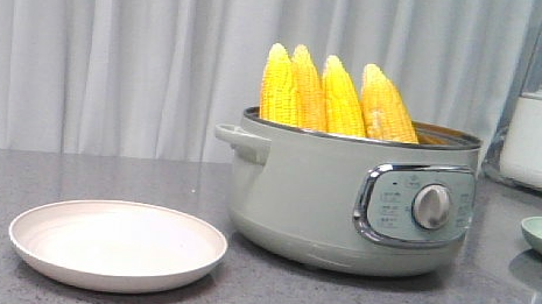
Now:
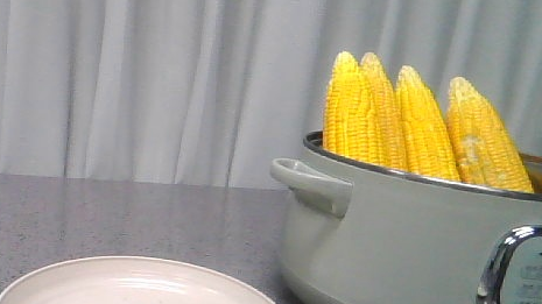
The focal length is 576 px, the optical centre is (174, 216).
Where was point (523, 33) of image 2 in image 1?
[455, 29]
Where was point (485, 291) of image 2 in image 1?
[358, 213]
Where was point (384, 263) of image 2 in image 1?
[291, 195]
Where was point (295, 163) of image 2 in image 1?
[235, 128]
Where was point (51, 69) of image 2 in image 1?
[50, 60]
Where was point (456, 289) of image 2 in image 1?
[339, 211]
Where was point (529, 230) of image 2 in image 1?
[389, 166]
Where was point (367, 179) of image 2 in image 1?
[280, 135]
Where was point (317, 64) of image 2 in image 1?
hidden
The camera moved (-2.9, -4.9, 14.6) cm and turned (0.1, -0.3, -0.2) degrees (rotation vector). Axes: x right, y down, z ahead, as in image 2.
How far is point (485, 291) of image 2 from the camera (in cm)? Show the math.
In image 1: (358, 213)
Lens distortion: small
Without the rotation = (358, 213) rotated by (-0.1, 0.3, 0.2) degrees = (361, 215)
Disparity in x = 361 - 485 = -124 px
Pixels from centre = 361 - 174 = 187 px
Depth = (focal length × move right - pixels from centre × move ahead) / disparity = (576 × (-2.9) - 187 × 14.6) / (-124) = (-1670.4 - 2730.2) / (-124) = -4400.6 / (-124) = 35.5 cm
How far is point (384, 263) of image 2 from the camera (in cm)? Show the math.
In image 1: (291, 195)
Lens distortion: small
Without the rotation = (291, 195) rotated by (-0.1, 0.3, 0.2) degrees = (294, 196)
Disparity in x = 294 - 384 = -90 px
Pixels from centre = 294 - 174 = 120 px
Depth = (focal length × move right - pixels from centre × move ahead) / disparity = (576 × (-2.9) - 120 × 14.6) / (-90) = (-1670.4 - 1752) / (-90) = -3422.4 / (-90) = 38.0 cm
